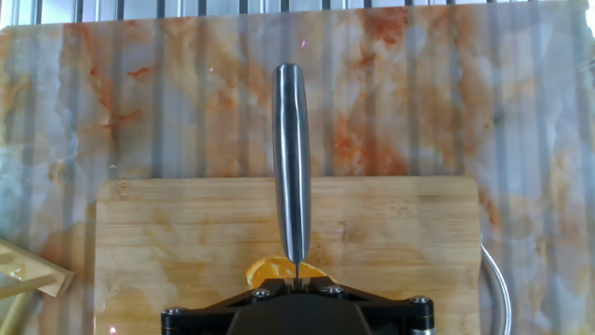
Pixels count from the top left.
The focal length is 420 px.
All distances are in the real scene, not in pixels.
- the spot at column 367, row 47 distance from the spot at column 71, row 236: 32 centimeters
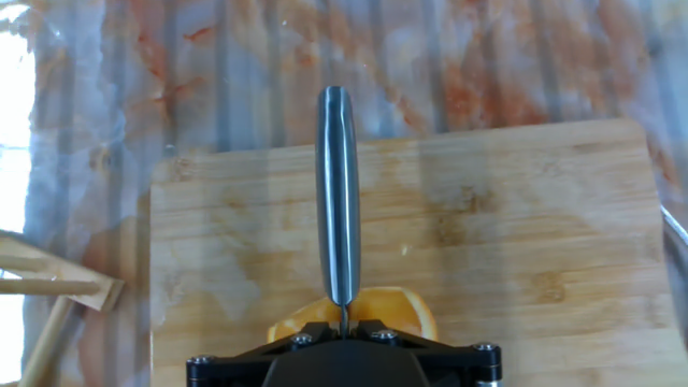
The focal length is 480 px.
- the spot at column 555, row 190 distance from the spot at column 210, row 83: 26 centimeters
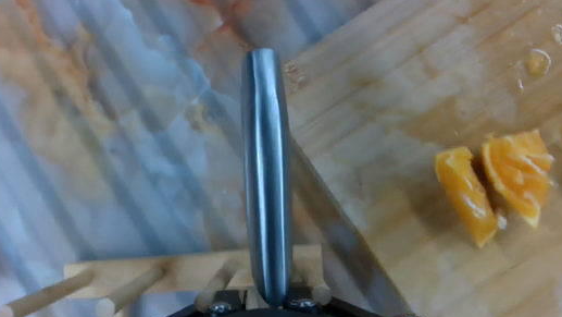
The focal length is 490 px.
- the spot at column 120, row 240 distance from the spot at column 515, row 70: 26 centimeters
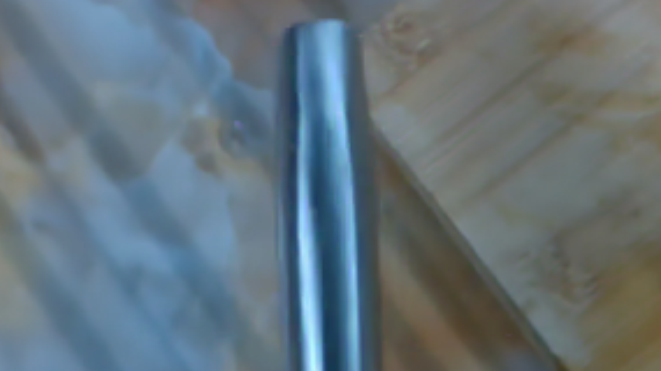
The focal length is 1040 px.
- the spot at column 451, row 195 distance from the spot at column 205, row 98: 8 centimeters
